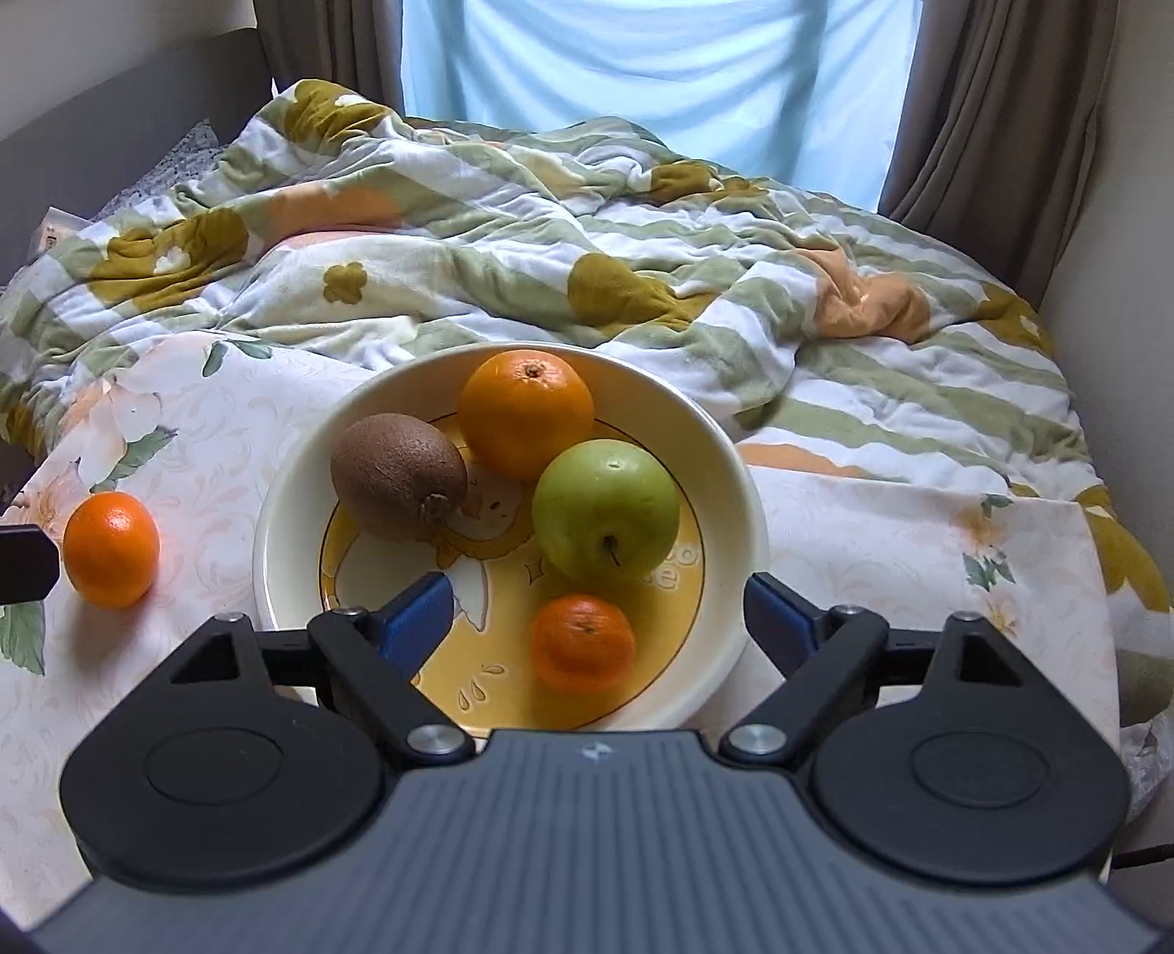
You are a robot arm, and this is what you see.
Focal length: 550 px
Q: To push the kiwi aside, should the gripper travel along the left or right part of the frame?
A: Left.
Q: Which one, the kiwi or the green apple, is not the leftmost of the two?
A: The green apple.
